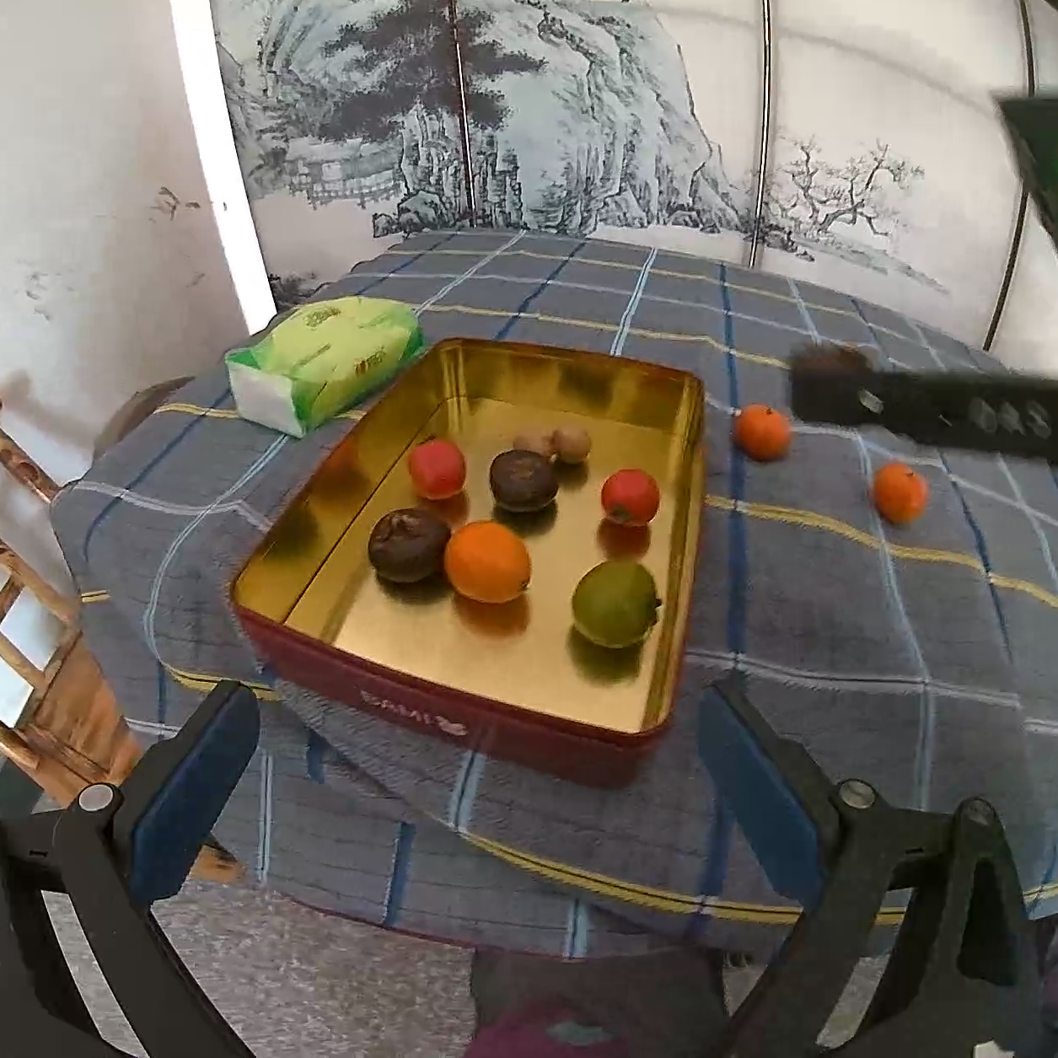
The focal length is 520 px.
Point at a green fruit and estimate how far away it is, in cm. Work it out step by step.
Position in the image: (617, 599)
Endpoints: (571, 604), (660, 604)
Apparent size = 660 - 571 = 89 px
True size ~ 3.7 cm
Depth = focal length * true size / apparent size = 520 * 3.7 / 89 = 21.6 cm
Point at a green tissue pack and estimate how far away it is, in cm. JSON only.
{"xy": [332, 351], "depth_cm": 33.9}
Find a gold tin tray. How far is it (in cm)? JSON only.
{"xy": [308, 580], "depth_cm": 25.4}
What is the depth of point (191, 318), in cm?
92.5
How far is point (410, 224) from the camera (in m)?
0.84
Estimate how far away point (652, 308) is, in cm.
48.1
